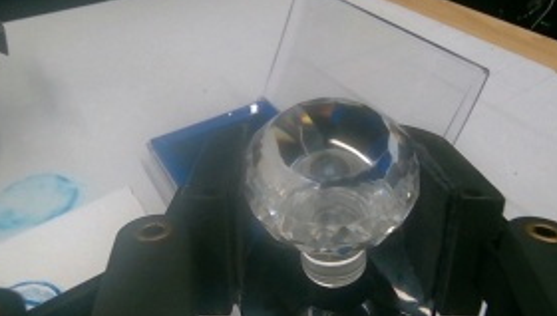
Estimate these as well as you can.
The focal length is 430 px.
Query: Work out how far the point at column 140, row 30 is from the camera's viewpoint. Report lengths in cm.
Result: 43.5 centimetres from the camera.
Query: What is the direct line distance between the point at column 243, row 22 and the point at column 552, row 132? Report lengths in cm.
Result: Around 29.8 centimetres.
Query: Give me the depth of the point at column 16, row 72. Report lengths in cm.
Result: 37.3 centimetres.
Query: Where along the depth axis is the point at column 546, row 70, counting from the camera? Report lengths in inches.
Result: Roughly 14.0 inches.
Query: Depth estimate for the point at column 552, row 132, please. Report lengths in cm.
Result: The point at column 552, row 132 sits about 29.2 centimetres away.
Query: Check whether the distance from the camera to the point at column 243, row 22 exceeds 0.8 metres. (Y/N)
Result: N
